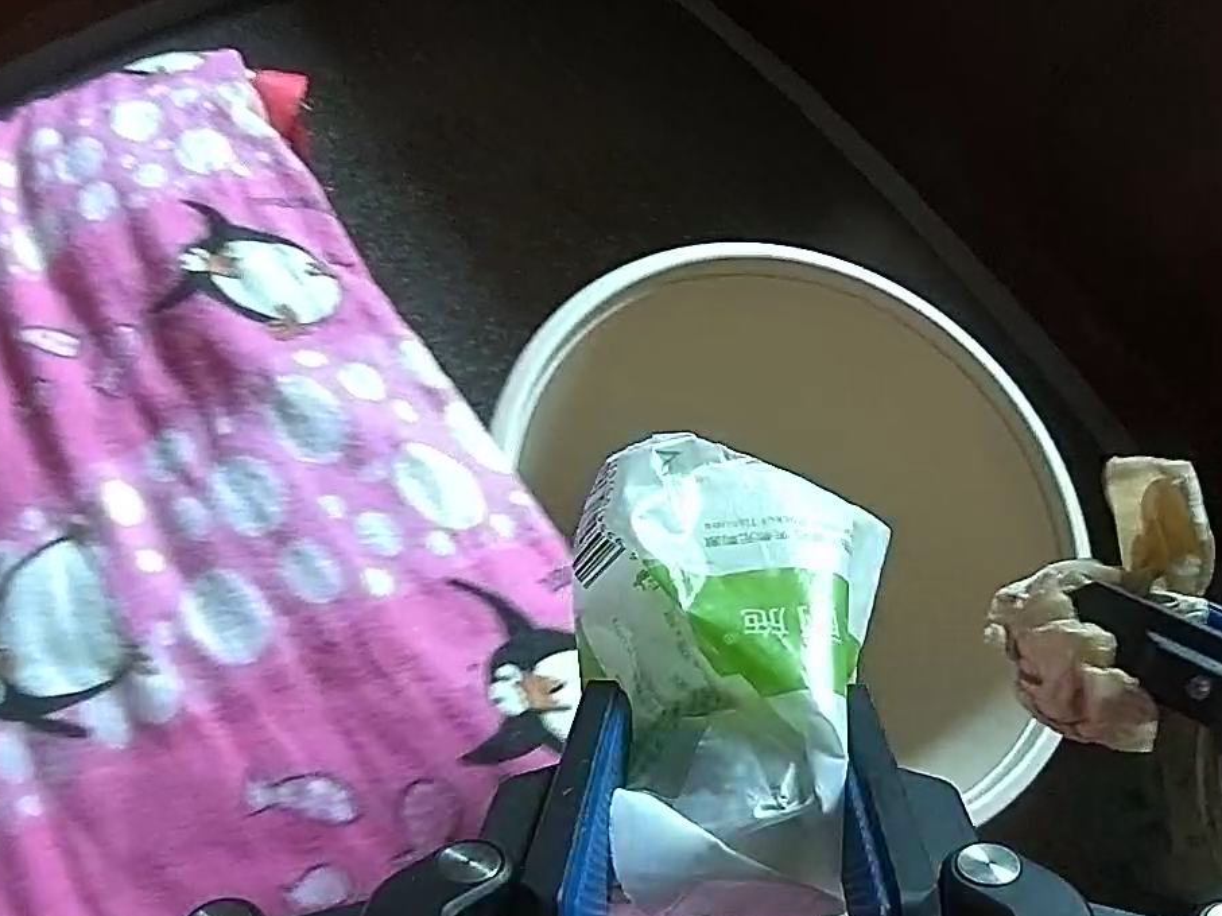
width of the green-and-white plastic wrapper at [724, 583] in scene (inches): 1.5
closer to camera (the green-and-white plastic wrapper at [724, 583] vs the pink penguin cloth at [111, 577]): green-and-white plastic wrapper
